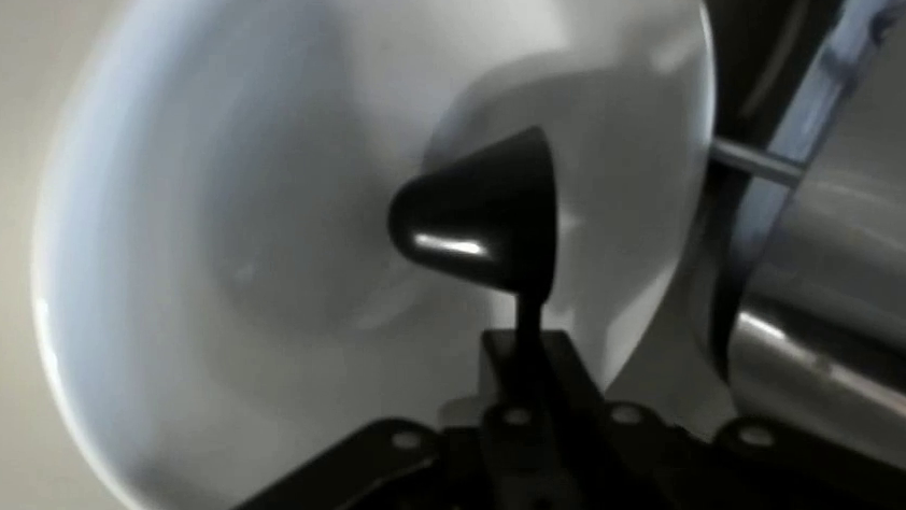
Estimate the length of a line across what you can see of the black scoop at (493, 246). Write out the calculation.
Actual size ≈ 3.9 cm
Opposite edges: (456, 161), (534, 336)
Apparent size = √((534 - 456)² + (336 - 161)²) = 192 px
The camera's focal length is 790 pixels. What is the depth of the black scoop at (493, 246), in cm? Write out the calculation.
Distance from the camera = focal length × actual size / apparent size = 790 × 3.9 / 192 = 16.0 cm
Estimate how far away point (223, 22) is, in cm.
12.2
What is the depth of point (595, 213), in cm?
18.4
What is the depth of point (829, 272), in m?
0.16
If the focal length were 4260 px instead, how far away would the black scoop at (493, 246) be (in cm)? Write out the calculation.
Distance from the camera = focal length × actual size / apparent size = 4260 × 3.9 / 192 = 86.5 cm
